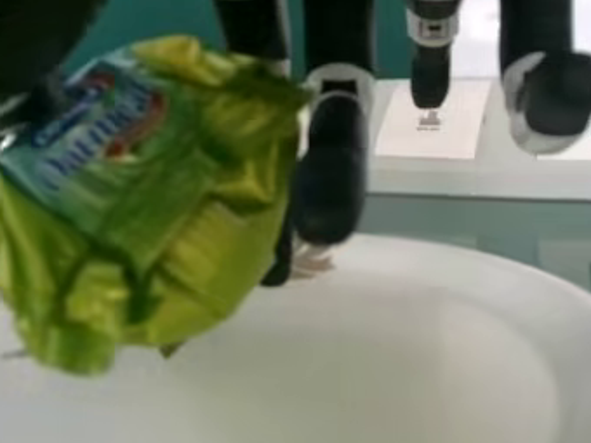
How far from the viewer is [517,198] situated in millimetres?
461

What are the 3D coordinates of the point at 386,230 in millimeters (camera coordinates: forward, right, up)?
(455, 63, -7)

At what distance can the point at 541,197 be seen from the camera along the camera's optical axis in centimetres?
44.8

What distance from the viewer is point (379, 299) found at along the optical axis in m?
0.251

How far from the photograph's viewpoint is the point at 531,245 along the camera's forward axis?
375mm

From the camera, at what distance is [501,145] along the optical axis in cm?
47.4

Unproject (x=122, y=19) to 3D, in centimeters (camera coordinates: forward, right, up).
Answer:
(74.6, -21.0, 23.5)

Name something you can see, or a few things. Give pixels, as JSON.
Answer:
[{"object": "packet", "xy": [155, 202]}, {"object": "plate", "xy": [442, 410]}]

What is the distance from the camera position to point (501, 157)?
0.465 meters

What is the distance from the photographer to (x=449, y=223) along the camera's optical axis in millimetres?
439

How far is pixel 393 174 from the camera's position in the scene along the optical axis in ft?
1.650
